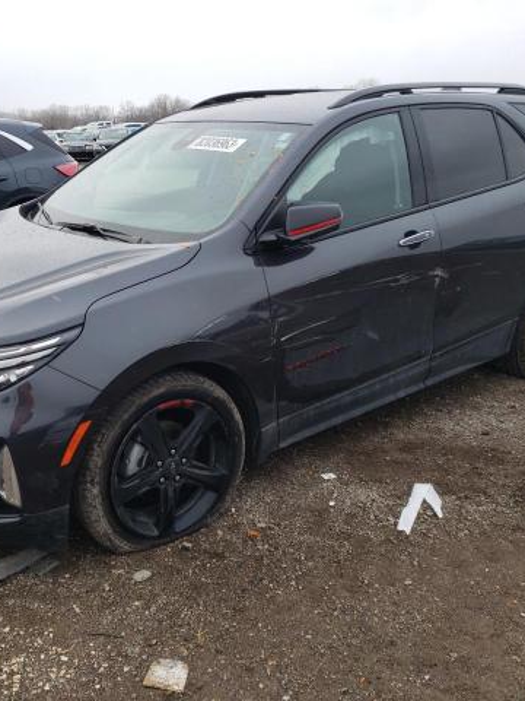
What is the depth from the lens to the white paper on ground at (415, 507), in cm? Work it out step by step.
Edges: (431, 484), (397, 530)
Physical size parallel to the image plane ≈ 26.0 cm
Size in pixels = sqrt((431 - 397)^2 + (530 - 484)^2) = 57 px
Focal length ≈ 730 px
Depth = focal length * physical size / size in pixels = 730 * 26.0 / 57 = 333.0 cm
